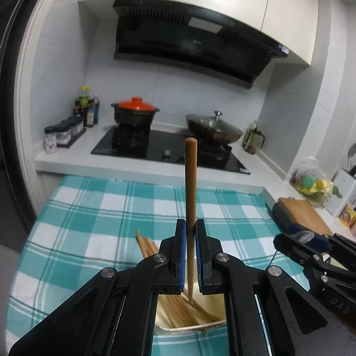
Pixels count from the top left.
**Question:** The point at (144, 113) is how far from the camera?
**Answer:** approximately 73.1cm

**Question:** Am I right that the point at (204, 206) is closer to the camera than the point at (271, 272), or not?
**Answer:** no

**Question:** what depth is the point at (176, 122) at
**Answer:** approximately 110.9cm

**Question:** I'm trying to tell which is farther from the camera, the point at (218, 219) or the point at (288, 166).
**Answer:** the point at (288, 166)

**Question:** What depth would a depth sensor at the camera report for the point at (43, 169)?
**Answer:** approximately 53.2cm

